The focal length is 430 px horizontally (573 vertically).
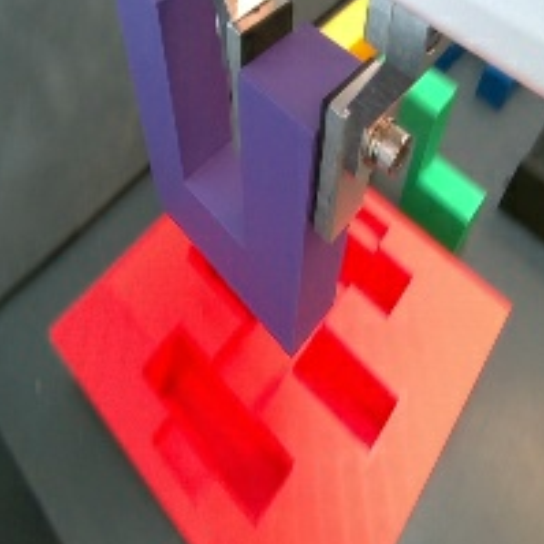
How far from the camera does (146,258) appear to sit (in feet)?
1.04

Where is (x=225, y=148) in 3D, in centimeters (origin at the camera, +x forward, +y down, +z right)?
(21.6, -4.7, -2.4)

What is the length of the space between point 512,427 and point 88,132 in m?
0.40

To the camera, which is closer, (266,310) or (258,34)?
(258,34)

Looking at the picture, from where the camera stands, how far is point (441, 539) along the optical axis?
11.35 inches

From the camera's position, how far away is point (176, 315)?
296 millimetres

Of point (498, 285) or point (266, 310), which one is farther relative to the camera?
point (498, 285)

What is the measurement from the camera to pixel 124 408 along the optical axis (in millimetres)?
268

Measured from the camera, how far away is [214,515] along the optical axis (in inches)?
9.56

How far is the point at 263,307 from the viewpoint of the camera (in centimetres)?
20.1

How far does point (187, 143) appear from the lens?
19.6 centimetres

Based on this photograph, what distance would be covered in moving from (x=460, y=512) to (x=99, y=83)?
15.51 inches

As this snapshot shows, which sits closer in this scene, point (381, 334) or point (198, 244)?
point (198, 244)

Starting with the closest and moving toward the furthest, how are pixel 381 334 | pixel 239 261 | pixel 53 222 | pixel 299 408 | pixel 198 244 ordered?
pixel 239 261, pixel 198 244, pixel 299 408, pixel 381 334, pixel 53 222

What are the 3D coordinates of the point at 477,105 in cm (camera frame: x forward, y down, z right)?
(47.5, -14.0, 22.9)

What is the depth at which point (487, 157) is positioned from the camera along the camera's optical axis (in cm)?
44.2

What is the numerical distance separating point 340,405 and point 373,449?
60 mm

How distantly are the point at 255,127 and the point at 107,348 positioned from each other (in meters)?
0.19

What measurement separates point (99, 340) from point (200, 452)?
8.9 centimetres

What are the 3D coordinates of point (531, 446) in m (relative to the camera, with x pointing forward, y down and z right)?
(0.315, 0.096, 0.191)

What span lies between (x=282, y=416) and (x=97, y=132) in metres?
0.26

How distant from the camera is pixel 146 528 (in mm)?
287

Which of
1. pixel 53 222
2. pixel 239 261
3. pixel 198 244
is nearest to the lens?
pixel 239 261
